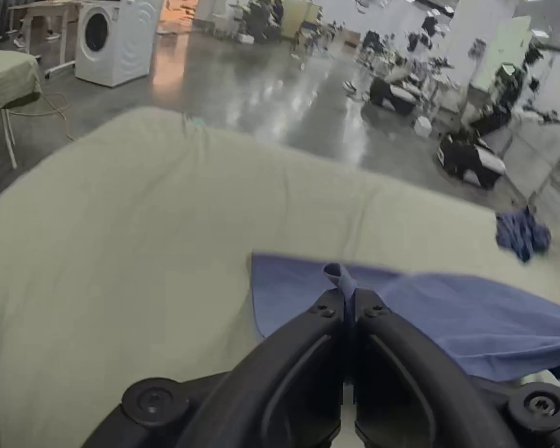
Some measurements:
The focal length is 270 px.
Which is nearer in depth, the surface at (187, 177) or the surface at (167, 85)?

The surface at (187, 177)

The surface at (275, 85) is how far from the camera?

Around 122.2 in

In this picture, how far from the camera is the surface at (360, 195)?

Around 30.5 in

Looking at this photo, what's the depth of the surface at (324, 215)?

Around 26.4 in

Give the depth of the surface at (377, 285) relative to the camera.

Around 19.6 in

